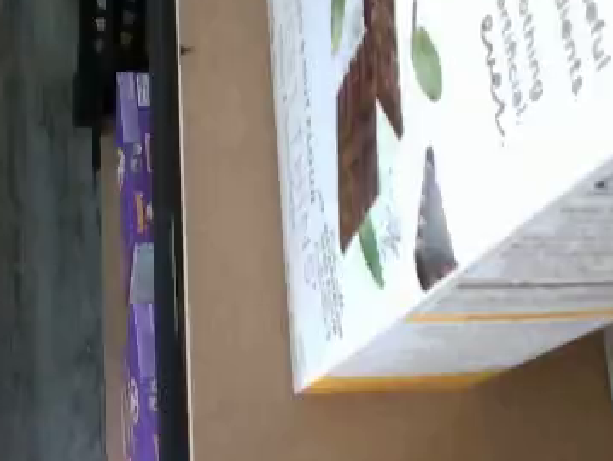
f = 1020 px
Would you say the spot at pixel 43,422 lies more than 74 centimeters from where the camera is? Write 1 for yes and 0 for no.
1
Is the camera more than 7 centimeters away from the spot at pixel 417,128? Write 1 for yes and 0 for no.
1
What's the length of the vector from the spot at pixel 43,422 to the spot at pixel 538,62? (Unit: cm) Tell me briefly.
From the spot at pixel 43,422 to the spot at pixel 538,62 it is 88.9 centimeters.
